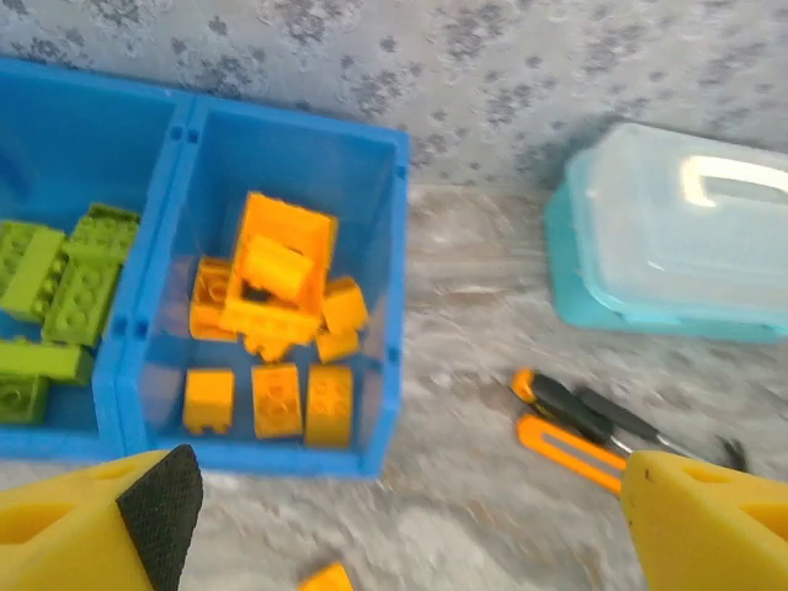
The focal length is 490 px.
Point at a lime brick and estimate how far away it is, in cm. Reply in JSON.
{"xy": [26, 301], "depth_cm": 32.7}
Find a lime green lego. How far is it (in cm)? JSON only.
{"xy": [86, 289], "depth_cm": 34.7}
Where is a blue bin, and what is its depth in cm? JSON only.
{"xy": [340, 169], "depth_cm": 38.0}
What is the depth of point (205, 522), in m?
0.329
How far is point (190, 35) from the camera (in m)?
0.322
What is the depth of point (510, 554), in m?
0.365
